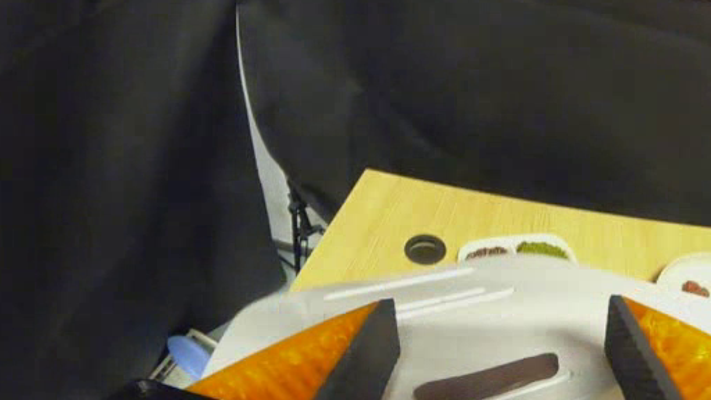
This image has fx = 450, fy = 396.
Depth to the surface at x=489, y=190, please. About 77.1 cm.
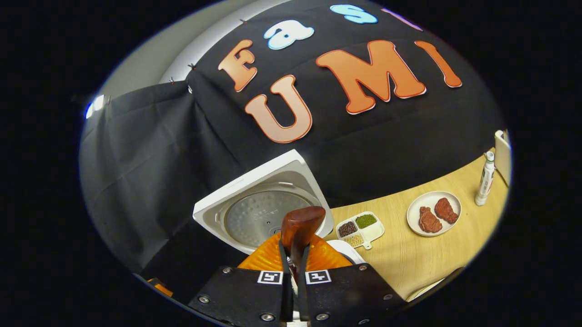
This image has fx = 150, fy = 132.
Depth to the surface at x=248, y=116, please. About 69.5 cm.
